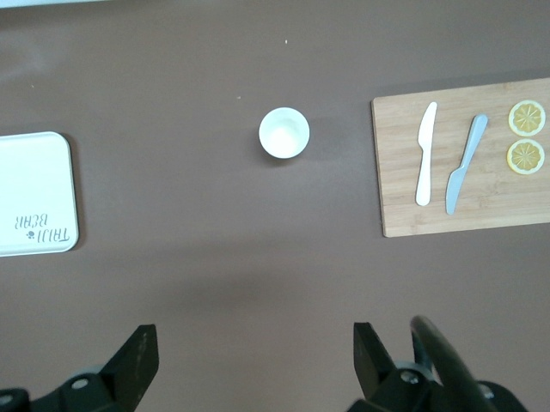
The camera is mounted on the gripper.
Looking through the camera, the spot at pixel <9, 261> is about 0.620 metres away.
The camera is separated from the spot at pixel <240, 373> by 0.603 metres.
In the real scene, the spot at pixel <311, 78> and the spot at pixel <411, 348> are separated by 0.503 metres, point to point.
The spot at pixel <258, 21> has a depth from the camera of 0.578 metres.
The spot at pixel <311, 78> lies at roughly 0.577 metres from the camera.
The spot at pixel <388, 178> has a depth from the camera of 0.564 metres.
